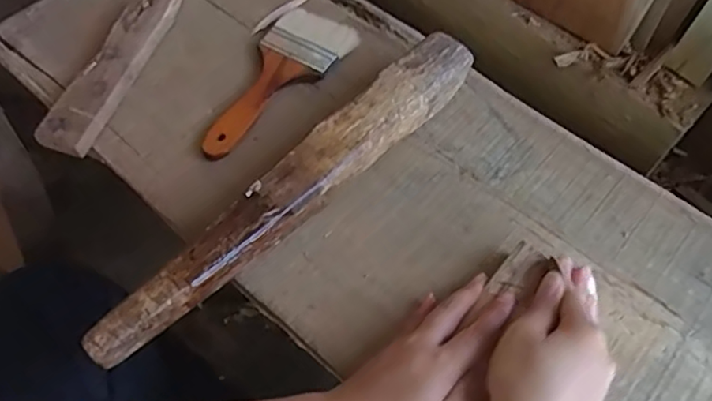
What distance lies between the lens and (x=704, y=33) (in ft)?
2.169

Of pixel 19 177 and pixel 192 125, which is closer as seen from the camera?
pixel 192 125

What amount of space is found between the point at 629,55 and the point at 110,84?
57.1 cm

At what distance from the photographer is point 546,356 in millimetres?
356

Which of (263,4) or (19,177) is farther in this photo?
(19,177)

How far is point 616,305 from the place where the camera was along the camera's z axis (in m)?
0.461

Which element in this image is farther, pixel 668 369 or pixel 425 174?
pixel 425 174

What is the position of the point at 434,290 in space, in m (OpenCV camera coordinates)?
(0.061, 0.070, 0.463)

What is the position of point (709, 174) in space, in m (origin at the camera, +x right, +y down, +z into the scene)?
(0.426, -0.032, 0.720)

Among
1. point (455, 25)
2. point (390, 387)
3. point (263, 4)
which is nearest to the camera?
point (390, 387)

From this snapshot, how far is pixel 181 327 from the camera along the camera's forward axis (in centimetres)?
75.8

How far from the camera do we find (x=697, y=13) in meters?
0.660

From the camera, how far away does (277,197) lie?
0.448 meters

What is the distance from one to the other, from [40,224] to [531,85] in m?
0.612

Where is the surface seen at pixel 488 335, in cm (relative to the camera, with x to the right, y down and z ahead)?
(8.8, 9.0, 39.7)

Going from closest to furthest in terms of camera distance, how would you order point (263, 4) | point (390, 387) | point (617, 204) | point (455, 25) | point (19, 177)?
point (390, 387) < point (617, 204) < point (263, 4) < point (19, 177) < point (455, 25)

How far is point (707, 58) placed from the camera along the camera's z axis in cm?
67.5

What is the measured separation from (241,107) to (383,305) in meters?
0.215

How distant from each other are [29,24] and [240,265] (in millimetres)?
340

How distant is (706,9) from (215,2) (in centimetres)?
52.4

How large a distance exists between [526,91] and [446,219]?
1.033ft

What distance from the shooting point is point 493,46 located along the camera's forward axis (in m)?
0.744

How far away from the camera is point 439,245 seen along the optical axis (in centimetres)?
48.3
